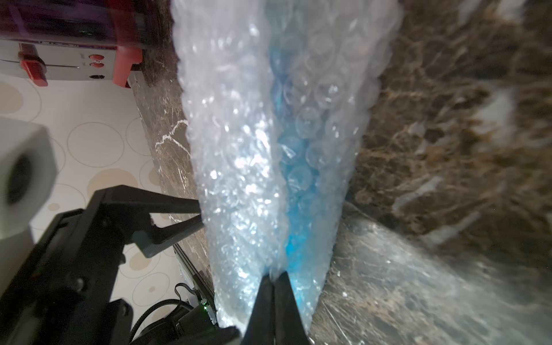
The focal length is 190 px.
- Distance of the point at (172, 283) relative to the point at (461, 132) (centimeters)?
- 82.8 centimeters
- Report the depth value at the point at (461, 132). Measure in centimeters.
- 6.6 centimeters
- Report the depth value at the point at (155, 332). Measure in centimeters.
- 35.4 centimeters
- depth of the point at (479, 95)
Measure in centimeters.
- 6.0 centimeters
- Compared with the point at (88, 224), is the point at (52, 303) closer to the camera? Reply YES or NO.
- YES
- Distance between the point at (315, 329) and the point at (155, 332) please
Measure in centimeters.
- 35.3 centimeters
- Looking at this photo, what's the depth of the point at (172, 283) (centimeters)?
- 67.1 centimeters
